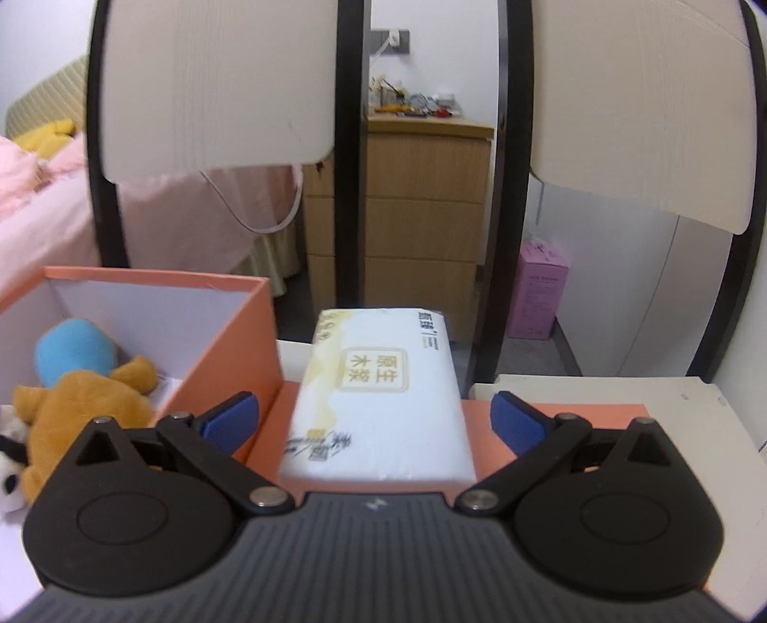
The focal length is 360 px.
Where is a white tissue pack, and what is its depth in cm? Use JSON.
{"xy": [377, 416], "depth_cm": 16.2}
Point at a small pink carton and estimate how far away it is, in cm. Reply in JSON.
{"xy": [541, 271], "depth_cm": 90.0}
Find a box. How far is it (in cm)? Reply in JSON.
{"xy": [206, 329], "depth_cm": 26.0}
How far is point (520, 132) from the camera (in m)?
0.23
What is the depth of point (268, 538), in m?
0.04
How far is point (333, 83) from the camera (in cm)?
24.7
